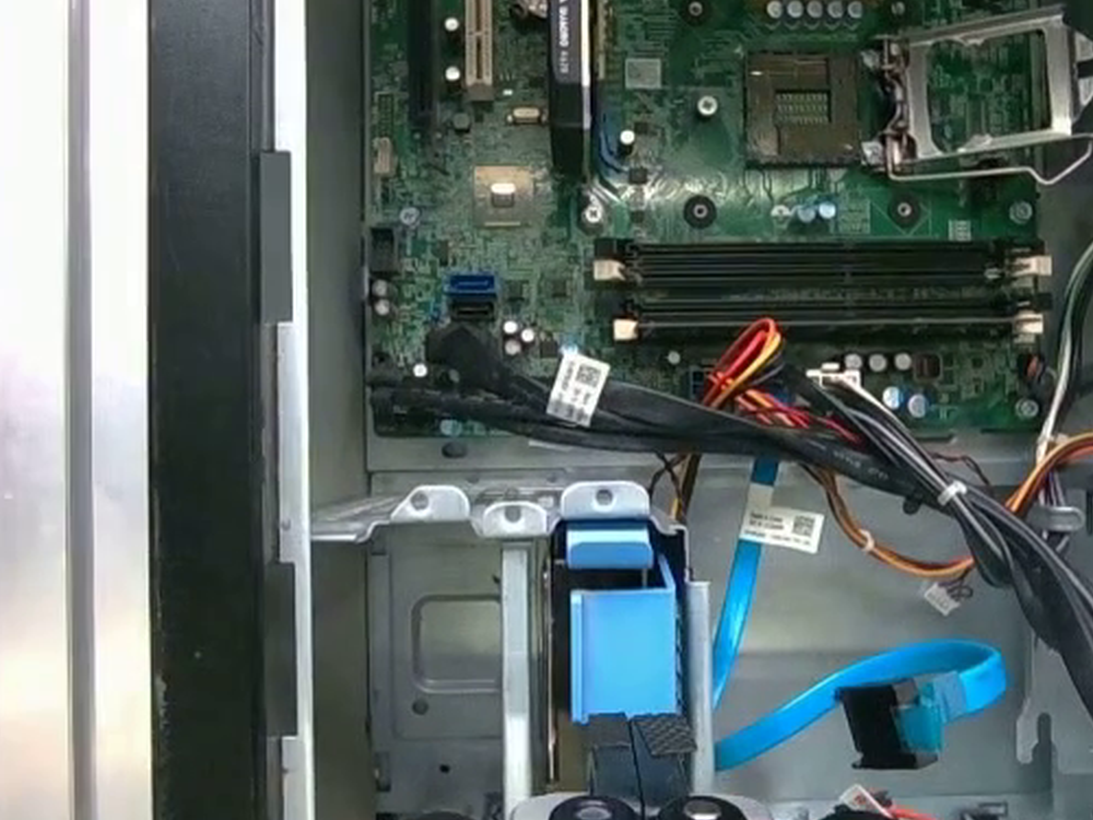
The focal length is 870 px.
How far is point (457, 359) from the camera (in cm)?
26.5
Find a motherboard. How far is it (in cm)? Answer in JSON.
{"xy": [641, 88], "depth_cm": 31.6}
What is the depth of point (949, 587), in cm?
32.3
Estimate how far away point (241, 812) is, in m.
0.153
